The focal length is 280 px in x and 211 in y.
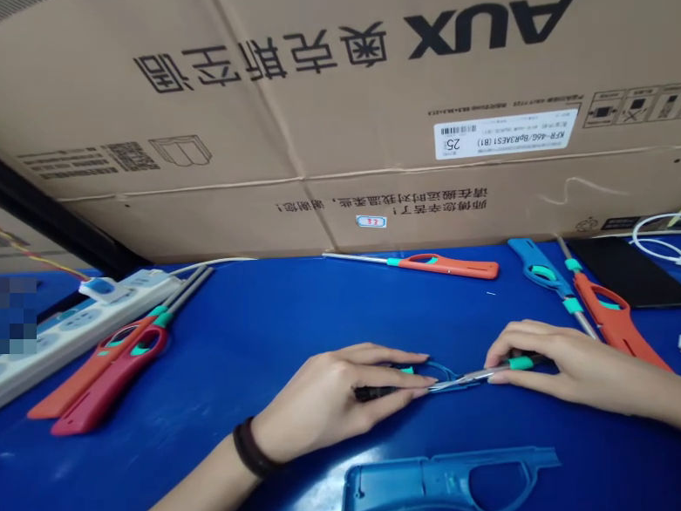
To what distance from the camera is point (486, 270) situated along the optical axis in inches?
13.21

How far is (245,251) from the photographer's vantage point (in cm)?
52.5

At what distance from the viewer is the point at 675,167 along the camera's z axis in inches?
9.88

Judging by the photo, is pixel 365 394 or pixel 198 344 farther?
pixel 198 344

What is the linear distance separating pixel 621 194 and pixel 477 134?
0.226 meters

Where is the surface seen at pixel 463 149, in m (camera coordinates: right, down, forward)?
(0.137, -0.158, 0.289)

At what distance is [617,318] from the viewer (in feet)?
0.747

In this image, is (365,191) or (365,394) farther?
(365,191)

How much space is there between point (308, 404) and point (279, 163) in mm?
329

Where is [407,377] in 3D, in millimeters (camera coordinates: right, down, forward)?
(55, 132, 222)

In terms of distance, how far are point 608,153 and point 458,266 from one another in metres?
0.244

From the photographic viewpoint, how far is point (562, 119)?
24.0 cm

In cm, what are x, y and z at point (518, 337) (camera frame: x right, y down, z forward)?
(14.9, 9.3, 20.9)

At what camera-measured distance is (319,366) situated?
222 mm

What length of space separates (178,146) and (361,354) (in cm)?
36.6

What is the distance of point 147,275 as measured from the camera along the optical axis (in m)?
0.503

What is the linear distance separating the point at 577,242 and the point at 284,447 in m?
0.494

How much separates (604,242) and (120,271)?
823 millimetres

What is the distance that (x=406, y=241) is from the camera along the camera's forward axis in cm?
44.3

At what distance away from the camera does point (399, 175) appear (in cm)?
33.4
